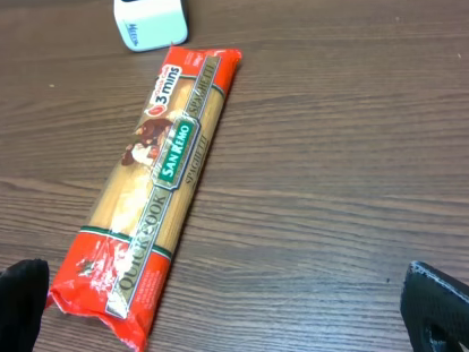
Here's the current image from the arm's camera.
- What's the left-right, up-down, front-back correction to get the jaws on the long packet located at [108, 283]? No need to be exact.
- 83 millimetres left, 128 millimetres down and 126 millimetres forward
